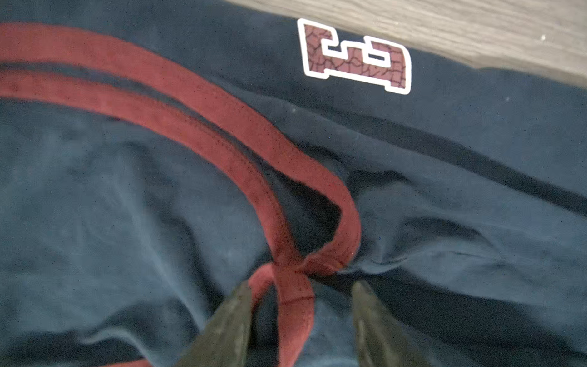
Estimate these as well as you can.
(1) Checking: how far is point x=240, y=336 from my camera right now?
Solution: 0.082 m.
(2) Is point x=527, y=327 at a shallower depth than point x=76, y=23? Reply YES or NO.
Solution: NO
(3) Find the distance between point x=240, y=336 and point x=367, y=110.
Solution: Somewhere around 0.121 m.
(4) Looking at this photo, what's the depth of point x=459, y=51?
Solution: Maybe 0.116 m.
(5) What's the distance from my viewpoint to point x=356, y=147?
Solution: That's 0.120 m.
